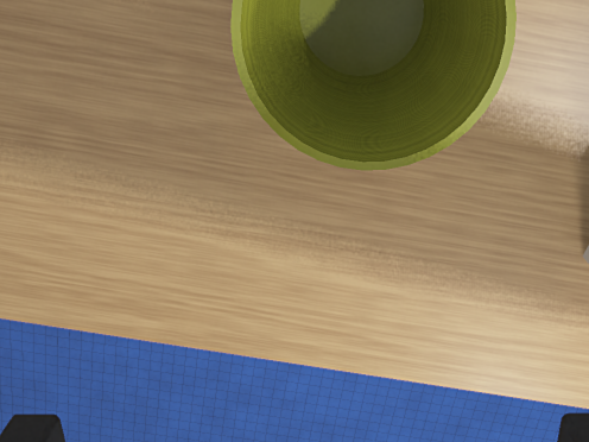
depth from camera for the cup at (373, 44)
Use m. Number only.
0.287
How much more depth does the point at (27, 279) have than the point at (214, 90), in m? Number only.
0.046
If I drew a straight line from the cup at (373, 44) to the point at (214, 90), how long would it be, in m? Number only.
0.079
